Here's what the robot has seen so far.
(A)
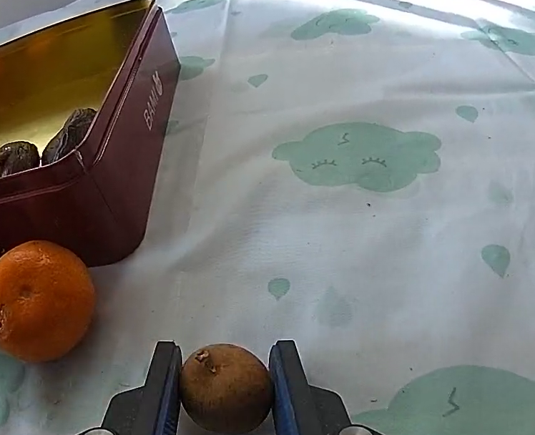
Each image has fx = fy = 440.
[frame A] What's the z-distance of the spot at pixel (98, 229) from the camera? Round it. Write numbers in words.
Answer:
six inches
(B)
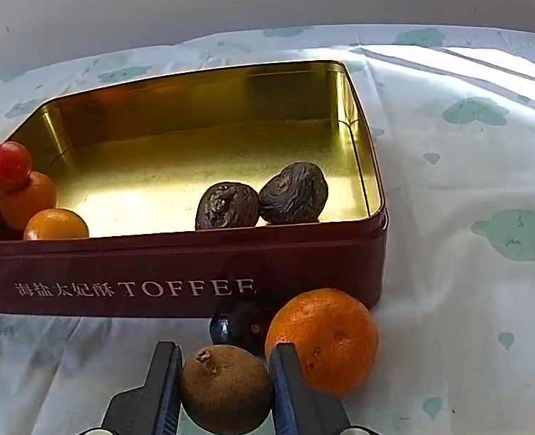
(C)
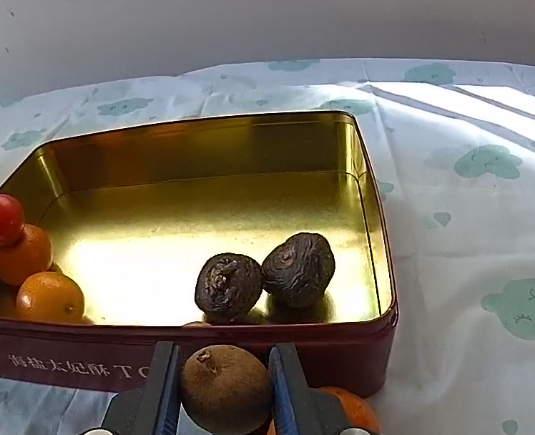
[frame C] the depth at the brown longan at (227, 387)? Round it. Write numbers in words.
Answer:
four inches
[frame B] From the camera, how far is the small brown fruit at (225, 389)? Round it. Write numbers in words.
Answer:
four inches
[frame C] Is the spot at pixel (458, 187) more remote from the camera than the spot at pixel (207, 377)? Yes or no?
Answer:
yes
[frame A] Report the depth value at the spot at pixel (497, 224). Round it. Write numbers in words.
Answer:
six inches
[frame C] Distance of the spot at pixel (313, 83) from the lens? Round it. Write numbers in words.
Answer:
eighteen inches
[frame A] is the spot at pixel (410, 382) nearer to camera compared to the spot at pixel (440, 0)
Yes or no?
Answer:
yes
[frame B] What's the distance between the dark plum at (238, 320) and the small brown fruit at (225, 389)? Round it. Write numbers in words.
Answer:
three inches
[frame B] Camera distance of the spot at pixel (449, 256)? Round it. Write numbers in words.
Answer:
eight inches
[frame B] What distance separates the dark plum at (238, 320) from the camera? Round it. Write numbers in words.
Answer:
seven inches
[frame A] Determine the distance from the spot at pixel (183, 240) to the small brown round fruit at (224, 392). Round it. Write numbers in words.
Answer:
three inches
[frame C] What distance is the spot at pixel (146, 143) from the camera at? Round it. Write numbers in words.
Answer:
twelve inches
